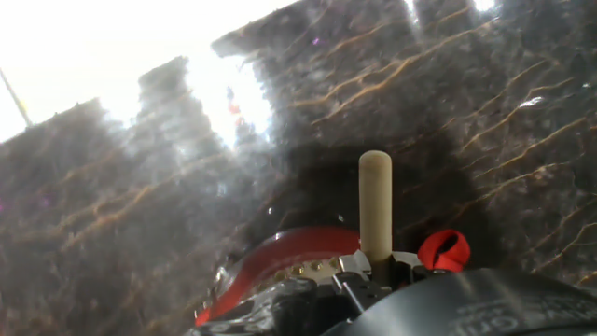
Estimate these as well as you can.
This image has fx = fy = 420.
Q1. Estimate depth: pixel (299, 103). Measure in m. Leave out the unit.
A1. 0.382

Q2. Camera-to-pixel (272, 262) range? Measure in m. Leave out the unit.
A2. 0.301

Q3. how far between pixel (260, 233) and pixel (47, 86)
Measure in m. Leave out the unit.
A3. 0.221

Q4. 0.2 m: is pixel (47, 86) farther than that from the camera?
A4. yes

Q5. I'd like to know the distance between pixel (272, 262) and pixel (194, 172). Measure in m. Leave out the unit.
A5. 0.125

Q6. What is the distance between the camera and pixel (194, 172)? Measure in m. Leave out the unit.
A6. 0.376

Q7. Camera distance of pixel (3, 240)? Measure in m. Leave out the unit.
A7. 0.362

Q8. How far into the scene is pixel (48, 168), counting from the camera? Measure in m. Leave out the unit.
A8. 0.362

